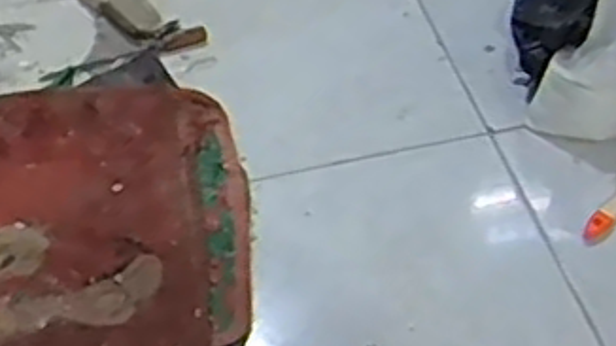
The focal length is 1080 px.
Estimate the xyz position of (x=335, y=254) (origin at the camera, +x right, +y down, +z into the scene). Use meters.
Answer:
(0.030, 0.088, 1.173)

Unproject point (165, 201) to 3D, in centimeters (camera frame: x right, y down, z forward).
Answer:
(-16.0, 3.2, 121.2)

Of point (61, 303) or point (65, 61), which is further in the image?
point (65, 61)

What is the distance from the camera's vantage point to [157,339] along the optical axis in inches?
42.76

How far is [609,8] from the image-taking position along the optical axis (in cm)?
117.8

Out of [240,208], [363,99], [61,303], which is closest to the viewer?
[61,303]

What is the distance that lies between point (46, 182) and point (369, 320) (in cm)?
40.4

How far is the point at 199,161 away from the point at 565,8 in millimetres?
476

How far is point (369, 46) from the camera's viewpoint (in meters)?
1.403

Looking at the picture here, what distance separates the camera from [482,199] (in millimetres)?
1224

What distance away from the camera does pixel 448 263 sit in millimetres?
1157

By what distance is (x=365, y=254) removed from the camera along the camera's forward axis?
3.853ft

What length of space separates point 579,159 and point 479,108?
14.6cm

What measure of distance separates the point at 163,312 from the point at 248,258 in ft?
0.386

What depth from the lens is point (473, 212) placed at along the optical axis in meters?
1.210

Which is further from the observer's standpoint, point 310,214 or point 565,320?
point 310,214

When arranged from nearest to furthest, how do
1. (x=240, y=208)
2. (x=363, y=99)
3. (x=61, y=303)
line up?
(x=61, y=303)
(x=240, y=208)
(x=363, y=99)

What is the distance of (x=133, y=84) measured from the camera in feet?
4.344

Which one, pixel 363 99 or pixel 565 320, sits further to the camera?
pixel 363 99

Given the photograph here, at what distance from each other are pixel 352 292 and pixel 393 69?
1.175 feet

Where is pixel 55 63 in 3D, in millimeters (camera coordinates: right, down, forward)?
(-328, -142, 1399)

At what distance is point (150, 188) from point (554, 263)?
452 millimetres

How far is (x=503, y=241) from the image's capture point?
117.0 cm
